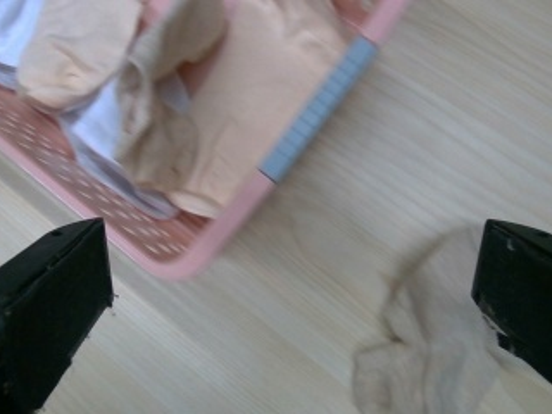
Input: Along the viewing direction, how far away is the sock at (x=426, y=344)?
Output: 9.2in
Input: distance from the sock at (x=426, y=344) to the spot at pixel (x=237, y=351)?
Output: 4.6in
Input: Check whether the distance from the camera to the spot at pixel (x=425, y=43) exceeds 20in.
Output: no
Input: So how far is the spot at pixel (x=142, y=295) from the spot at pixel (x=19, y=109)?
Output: 6.4in
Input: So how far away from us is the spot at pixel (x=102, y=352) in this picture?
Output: 9.5in
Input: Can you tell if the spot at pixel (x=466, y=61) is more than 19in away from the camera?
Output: no
